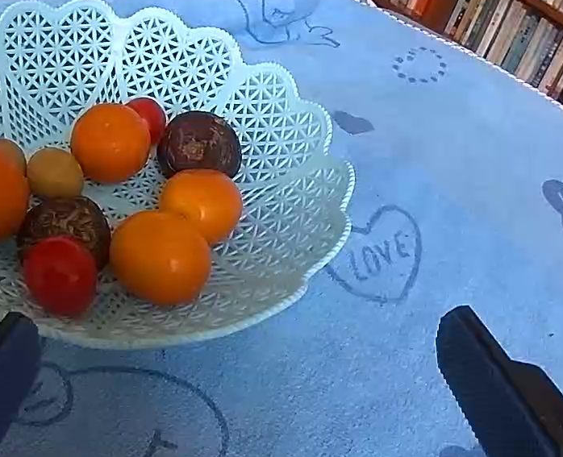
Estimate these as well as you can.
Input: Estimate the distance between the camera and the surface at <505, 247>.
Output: About 313 mm.
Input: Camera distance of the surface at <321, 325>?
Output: Somewhere near 225 mm.
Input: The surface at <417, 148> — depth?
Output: Around 361 mm.
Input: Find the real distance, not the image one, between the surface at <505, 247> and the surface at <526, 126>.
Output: The distance is about 197 mm.
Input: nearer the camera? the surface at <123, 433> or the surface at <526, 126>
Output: I'd say the surface at <123, 433>.
